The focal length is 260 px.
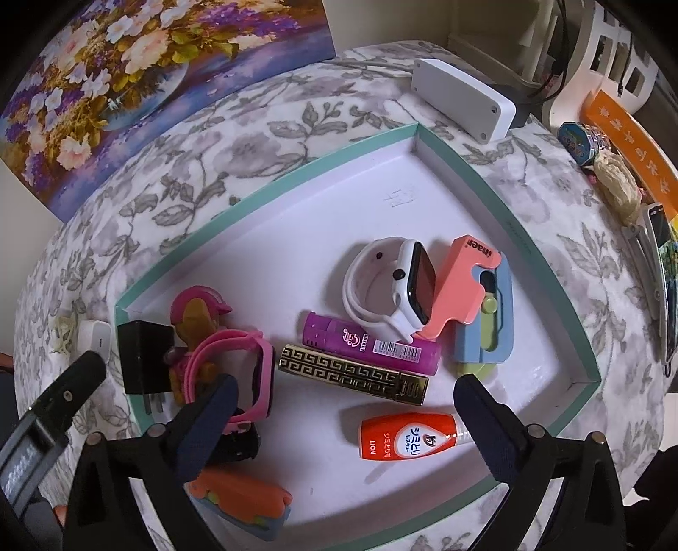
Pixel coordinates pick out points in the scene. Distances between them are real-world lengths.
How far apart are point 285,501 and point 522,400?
0.535 feet

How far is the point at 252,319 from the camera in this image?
0.164 m

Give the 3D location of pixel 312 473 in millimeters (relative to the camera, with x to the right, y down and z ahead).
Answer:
(-19, 108, 134)

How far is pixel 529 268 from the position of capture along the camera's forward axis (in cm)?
13.8

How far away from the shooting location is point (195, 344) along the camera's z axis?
13.3 centimetres

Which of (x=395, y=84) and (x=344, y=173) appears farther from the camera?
(x=395, y=84)

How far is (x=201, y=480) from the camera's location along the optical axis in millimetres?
118

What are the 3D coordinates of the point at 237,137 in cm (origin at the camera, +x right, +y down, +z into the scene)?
(-11.3, -17.0, 22.1)

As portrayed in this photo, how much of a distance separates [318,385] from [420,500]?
0.101m

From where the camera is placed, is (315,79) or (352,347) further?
(315,79)

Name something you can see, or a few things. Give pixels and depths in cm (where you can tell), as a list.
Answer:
- pink band [237, 364]
- toy dog [197, 326]: 12.9 cm
- gold patterned bar [354, 375]: 12.8 cm
- purple tube [369, 343]: 14.0 cm
- black charger [142, 360]: 12.8 cm
- orange glue bottle [407, 437]: 11.6 cm

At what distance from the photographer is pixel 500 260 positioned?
0.134 meters

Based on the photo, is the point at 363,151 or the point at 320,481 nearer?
the point at 320,481

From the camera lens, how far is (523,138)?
0.609 feet

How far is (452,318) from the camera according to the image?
0.427 feet

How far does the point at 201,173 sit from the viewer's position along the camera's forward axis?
0.702ft

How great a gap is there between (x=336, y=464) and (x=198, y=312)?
4.74 inches

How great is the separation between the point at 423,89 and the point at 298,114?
135mm
